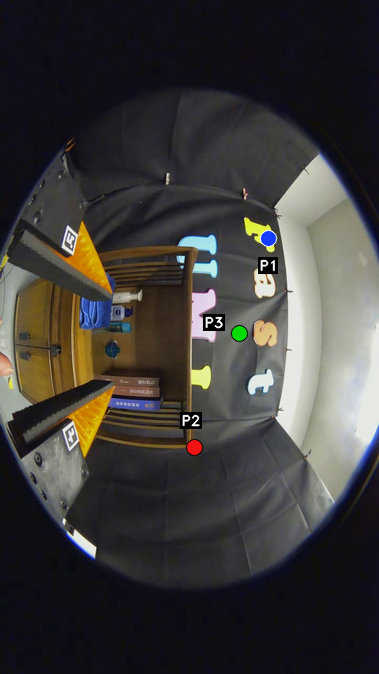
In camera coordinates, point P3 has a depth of 115.8 cm.
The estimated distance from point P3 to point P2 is 87.9 cm.
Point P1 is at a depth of 110.4 cm.
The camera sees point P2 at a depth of 102.0 cm.
